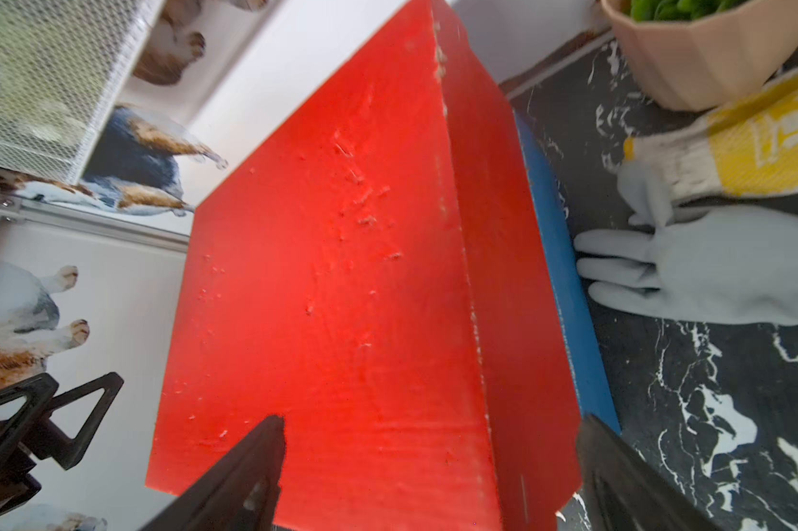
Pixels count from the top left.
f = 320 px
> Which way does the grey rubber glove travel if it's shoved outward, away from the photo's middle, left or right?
Right.
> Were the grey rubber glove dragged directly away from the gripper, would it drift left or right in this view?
Right.
